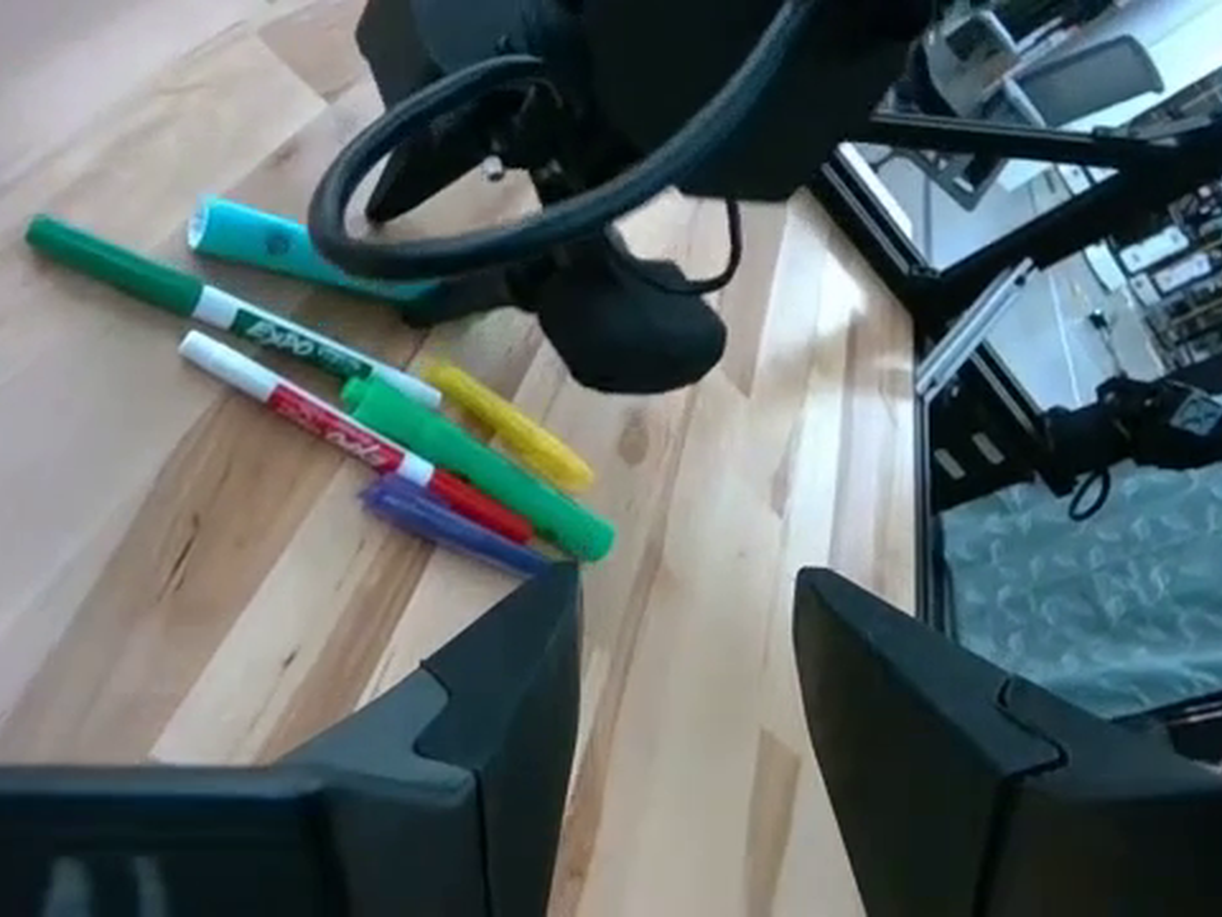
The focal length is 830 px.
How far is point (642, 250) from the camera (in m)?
0.477
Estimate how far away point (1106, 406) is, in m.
0.827
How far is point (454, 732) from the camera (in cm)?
6.2
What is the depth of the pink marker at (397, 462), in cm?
28.4
